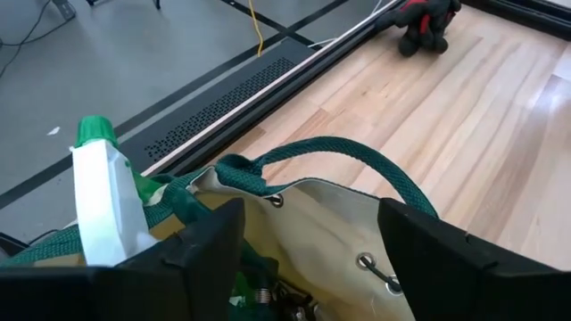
**Question:** At what distance from the camera does the bag at x=330, y=224 appear? Reply in plain English.
**Answer:** From the look of it, the bag at x=330, y=224 is 147 mm from the camera.

**Question:** please estimate depth for point x=215, y=132
Reply in plain English.
**Answer:** Measured from the camera, point x=215, y=132 is 324 mm away.

**Question:** Say how far point x=215, y=132 is from the bag at x=330, y=224. Reply in plain English.
**Answer:** The vector from point x=215, y=132 to the bag at x=330, y=224 has a length of 215 mm.

**Question:** How far off is point x=355, y=70 from whoever took this picture? Reply in plain English.
**Answer:** The distance between the camera and point x=355, y=70 comes out to 418 mm.

**Question:** In this picture, how far from the camera is point x=169, y=110? Reply in plain English.
**Answer:** Seen from the camera, point x=169, y=110 lies at a depth of 1520 mm.

**Question:** Calculate the distance from point x=355, y=70 to point x=268, y=205. Reply in plain English.
**Answer:** Point x=268, y=205 lies at a distance from point x=355, y=70 of about 334 mm.

